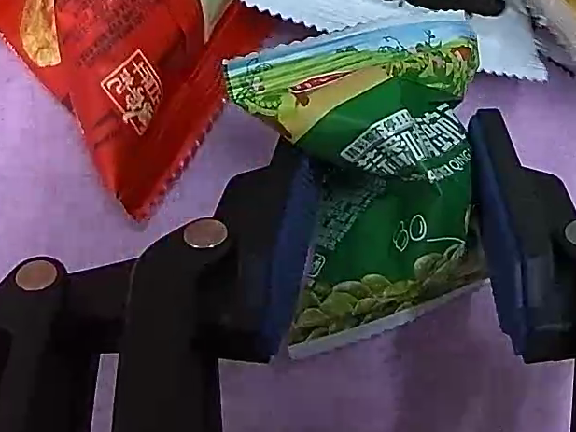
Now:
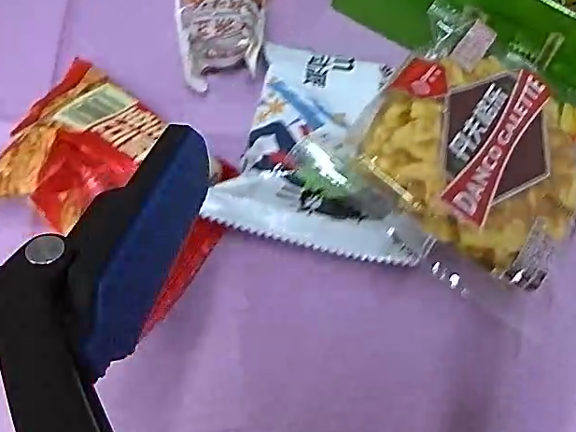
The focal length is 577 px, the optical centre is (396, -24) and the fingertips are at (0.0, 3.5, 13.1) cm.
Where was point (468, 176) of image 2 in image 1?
out of view
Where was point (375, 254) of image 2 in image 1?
[500, 65]
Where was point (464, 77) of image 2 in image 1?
out of view
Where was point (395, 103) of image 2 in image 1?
out of view
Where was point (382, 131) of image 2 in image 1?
out of view
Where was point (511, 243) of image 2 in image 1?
out of view
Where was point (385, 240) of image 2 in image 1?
[513, 39]
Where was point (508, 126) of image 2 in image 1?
out of view
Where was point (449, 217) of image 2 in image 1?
out of view
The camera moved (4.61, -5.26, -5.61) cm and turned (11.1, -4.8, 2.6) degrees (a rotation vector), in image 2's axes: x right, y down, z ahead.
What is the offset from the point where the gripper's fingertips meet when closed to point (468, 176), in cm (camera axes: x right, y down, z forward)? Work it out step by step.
Same point in image 1: out of view, so can't triangulate
Depth by eye ≈ 19.2 cm
Right of the camera ≈ 2.5 cm
Down from the camera ≈ 7.0 cm
Offset = (right, down, depth) - fingertips = (2.5, 7.0, 19.2) - (0.0, 3.5, 13.1) = (2.5, 3.5, 6.1) cm
Is that point where the fingertips would close? no
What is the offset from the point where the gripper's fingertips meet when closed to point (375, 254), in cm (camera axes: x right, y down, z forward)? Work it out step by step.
Same point in image 1: (500, 65)
Lens distortion: noticeable, but triangulation still works here
Without the rotation = (500, 65) rotated by (-11.1, 4.8, -2.6) degrees = (564, 181)
Shift in x = 564 - 375 = 189 px
Pixels from centre = 564 - 396 = 168 px
Depth = (focal length · move right - pixels from centre · move ahead) / shift = (577 · 4.61 - 168 · (-5.61)) / 189 = (2659.97 - (-942.48)) / 189 = 3602.45 / 189 = 19.1 cm
Right of the camera ≈ -0.7 cm
Down from the camera ≈ 10.1 cm
Offset = (right, down, depth) - fingertips = (-0.7, 10.1, 19.1) - (0.0, 3.5, 13.1) = (-0.7, 6.6, 6.0) cm
Is that point where the fingertips would close? no
